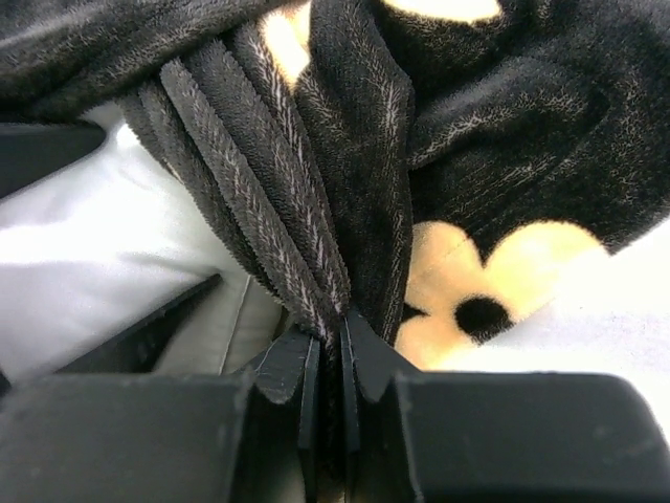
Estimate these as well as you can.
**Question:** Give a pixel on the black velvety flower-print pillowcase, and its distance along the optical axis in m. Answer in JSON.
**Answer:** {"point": [284, 220], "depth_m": 0.12}

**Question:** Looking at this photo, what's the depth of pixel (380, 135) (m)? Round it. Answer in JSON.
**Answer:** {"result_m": 0.14}

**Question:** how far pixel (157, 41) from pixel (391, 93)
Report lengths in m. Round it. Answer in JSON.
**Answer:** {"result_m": 0.08}

